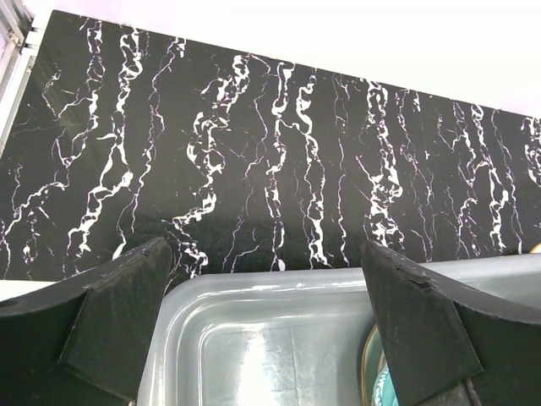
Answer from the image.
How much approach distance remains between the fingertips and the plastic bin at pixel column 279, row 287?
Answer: Something like 0.041 m.
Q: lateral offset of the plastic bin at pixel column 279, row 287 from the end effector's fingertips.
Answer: 0.008 m right, more or less.
